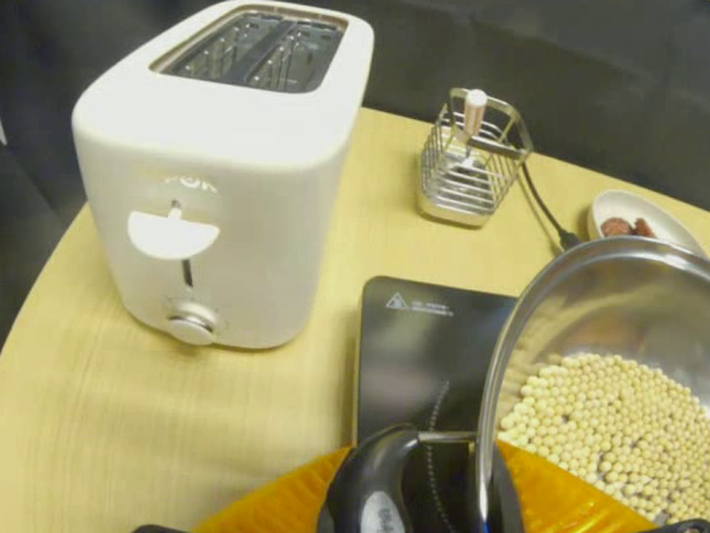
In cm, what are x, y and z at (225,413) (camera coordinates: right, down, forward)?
(-8.3, 10.2, 24.5)

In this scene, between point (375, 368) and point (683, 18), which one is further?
point (683, 18)

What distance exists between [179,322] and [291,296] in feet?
0.22

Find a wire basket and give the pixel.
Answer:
[475, 157]

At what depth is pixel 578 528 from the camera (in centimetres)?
7.5

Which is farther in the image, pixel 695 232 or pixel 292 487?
pixel 695 232

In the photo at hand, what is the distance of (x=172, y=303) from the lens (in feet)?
0.75

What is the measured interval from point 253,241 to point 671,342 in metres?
0.26

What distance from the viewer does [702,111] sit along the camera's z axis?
1.571ft

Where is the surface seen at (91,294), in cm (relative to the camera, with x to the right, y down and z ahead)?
(-19.7, 2.5, 27.7)

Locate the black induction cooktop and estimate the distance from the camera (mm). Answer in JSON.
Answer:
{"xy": [428, 340], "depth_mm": 259}

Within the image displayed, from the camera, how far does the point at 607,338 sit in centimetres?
22.5

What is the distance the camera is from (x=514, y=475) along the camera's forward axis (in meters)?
0.11

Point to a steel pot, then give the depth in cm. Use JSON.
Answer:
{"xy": [657, 394], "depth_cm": 21.3}

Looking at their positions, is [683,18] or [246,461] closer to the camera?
[246,461]

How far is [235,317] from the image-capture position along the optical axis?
0.24m

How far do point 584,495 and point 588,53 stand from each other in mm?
581

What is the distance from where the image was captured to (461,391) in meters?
0.23

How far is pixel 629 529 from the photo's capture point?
2.69 inches

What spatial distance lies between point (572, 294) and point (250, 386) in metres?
0.20

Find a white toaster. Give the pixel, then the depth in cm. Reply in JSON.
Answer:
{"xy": [225, 177], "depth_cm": 15.9}
